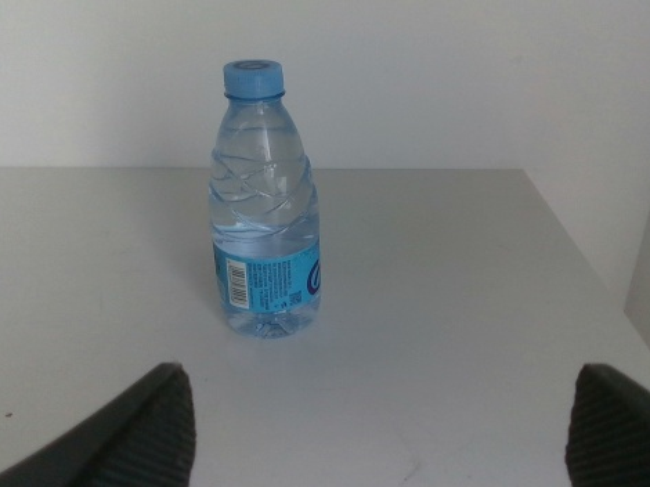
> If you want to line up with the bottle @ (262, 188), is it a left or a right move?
I'm going with left.
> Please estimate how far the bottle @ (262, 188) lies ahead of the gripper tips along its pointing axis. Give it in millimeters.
The bottle @ (262, 188): 239 mm.
